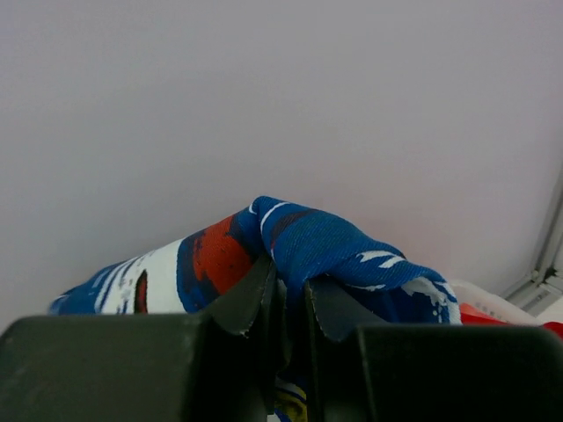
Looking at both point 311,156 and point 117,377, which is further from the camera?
point 311,156

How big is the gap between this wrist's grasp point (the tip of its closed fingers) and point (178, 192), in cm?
12.3

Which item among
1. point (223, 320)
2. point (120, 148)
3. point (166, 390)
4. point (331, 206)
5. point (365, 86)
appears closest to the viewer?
point (166, 390)

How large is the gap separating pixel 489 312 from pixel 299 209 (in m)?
0.423

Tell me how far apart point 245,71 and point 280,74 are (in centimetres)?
2.6

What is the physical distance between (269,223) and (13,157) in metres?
0.154

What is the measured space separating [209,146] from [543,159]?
19.49 inches

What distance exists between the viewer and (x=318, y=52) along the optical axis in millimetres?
248

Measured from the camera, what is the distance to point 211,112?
0.750 ft

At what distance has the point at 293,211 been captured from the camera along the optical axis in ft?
0.451

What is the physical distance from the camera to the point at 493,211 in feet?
1.583

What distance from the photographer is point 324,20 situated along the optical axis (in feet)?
0.789

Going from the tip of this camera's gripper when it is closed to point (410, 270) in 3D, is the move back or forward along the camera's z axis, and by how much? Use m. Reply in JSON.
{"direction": "back", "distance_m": 0.037}

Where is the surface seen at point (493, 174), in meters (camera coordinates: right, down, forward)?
(0.267, -0.048, 0.439)

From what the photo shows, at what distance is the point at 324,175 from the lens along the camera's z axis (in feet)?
0.978

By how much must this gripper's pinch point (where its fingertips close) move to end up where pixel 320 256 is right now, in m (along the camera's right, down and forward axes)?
(0.010, -0.005, -0.038)

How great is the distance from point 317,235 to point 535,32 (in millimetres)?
402

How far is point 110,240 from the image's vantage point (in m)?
0.230

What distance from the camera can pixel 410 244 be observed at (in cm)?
41.1

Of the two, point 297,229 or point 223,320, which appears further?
point 297,229

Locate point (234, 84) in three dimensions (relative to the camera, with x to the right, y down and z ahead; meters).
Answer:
(-0.034, -0.084, 0.228)

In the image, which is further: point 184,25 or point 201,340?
point 184,25

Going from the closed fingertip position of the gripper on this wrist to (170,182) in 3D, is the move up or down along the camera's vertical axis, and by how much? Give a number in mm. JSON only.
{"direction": "up", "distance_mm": 39}

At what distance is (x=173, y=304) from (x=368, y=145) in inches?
9.03

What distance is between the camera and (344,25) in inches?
9.81

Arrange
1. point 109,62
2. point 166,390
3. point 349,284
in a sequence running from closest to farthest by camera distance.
point 166,390 < point 349,284 < point 109,62

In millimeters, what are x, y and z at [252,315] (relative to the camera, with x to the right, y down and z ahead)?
(-7, 23, 76)
